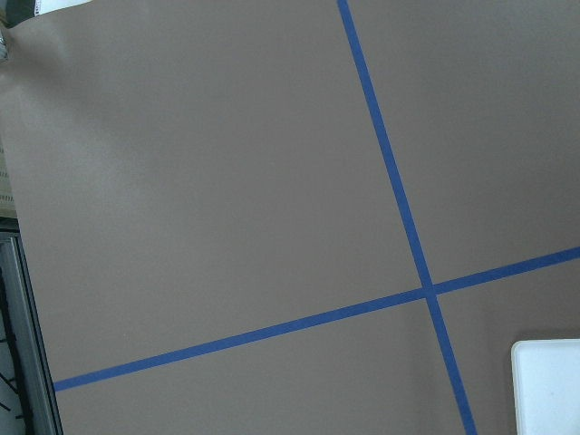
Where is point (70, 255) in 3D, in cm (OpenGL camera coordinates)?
(-23.5, -3.7, -44.9)

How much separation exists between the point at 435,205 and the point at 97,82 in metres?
0.38

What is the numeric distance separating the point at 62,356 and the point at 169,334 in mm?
119

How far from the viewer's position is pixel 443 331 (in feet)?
1.31

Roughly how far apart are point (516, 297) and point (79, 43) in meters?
0.53

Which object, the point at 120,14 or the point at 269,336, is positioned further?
the point at 120,14

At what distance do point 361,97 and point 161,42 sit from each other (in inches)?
8.79

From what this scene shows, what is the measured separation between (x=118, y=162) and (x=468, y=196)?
36.0 centimetres

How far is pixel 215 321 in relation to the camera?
425 millimetres

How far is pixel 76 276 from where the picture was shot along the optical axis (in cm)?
44.6

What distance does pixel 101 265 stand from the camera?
444 mm

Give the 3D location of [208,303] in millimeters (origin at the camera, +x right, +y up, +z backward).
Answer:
(-83, -84, -427)

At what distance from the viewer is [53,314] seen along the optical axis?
446 mm

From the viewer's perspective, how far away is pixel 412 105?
0.42 m

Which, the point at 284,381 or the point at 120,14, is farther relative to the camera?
the point at 120,14

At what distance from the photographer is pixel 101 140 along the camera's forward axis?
1.492 feet

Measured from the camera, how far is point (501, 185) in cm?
40.2

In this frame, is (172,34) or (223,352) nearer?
(223,352)

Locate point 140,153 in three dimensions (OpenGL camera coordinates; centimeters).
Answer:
(-15.9, 7.1, -44.8)

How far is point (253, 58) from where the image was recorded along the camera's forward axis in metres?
0.44

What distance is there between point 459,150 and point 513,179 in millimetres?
57
